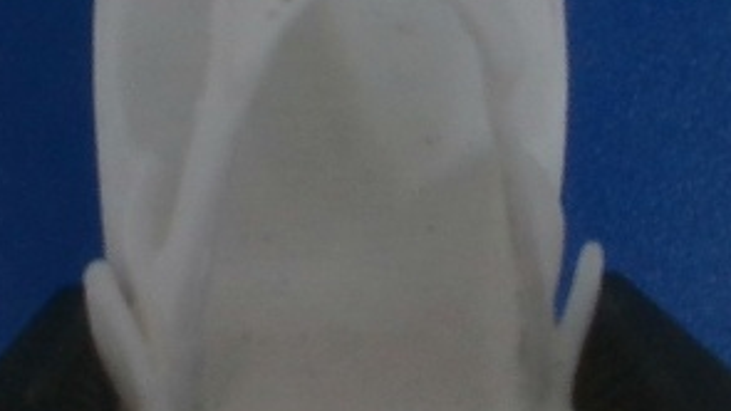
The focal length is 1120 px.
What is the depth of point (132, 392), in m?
0.115
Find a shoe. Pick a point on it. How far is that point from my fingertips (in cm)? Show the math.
Where the fingertips would meet: at (336, 384), depth: about 11.9 cm
Shoe: at (340, 355), depth: about 12.3 cm
Forward = object depth - fingertip depth = 12.3 - 11.9 = 0.4 cm
Right of the fingertips: about 0.1 cm
Down from the fingertips: about -0.2 cm
Distance = sqrt(forward^2 + right^2 + down^2) = sqrt(0.4^2 + 0.1^2 + (-0.2)^2) = 0.5 cm
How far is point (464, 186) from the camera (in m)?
0.125
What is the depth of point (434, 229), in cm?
12.5
